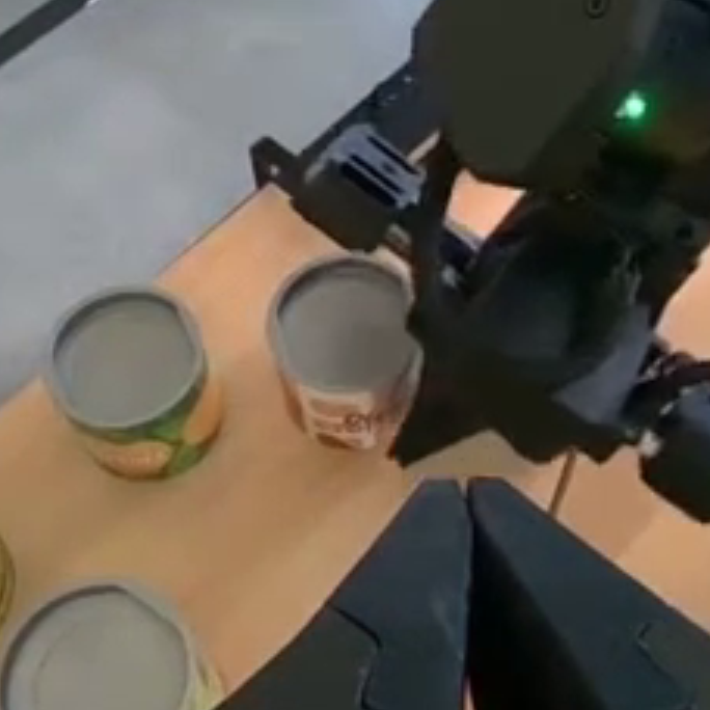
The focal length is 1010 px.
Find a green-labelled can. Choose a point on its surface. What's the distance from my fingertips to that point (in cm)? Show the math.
Where the fingertips would meet: at (454, 523), depth ≈ 11.0 cm
Green-labelled can: at (135, 387), depth ≈ 40.2 cm
Forward = object depth − fingertip depth = 40.2 − 11.0 = 29.2 cm
Right of the fingertips ≈ -10.0 cm
Down from the fingertips ≈ -0.3 cm
Total distance = √(forward² + right² + down²) = √(29.2² + (-10.0)² + (-0.3)²) = 30.9 cm
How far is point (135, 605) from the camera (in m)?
0.331
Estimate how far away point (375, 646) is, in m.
0.068
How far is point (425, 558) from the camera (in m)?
0.084
